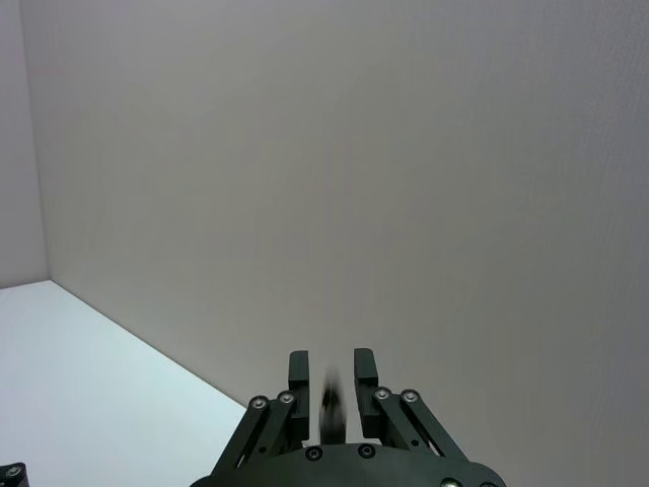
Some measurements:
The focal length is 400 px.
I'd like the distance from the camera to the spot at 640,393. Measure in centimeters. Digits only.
21.6
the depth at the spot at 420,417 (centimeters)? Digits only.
12.9
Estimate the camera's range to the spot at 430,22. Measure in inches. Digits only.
10.0
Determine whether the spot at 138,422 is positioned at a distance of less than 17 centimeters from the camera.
no
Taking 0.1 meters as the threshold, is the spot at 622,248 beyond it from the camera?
yes
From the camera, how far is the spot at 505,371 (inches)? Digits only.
10.3
